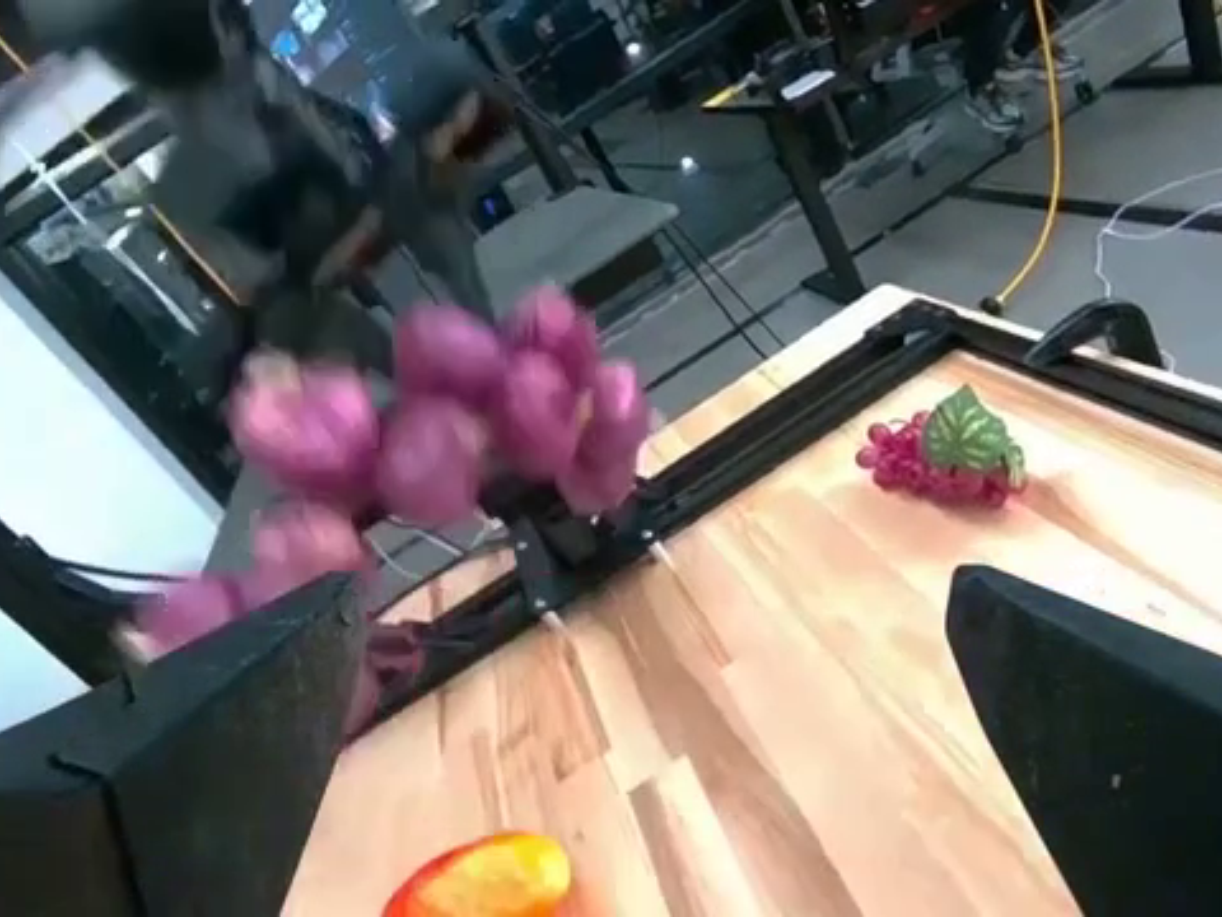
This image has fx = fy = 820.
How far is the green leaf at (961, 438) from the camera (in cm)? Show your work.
Real size ≈ 4.9 cm
Endpoints: (933, 410), (991, 468)
Apparent size = √((991 − 933)² + (468 − 410)²) = 82 px
Depth = focal length × real size / apparent size = 820 × 4.9 / 82 = 49.0 cm
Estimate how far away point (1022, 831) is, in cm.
37.0
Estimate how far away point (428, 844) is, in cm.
56.7
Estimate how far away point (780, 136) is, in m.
2.679
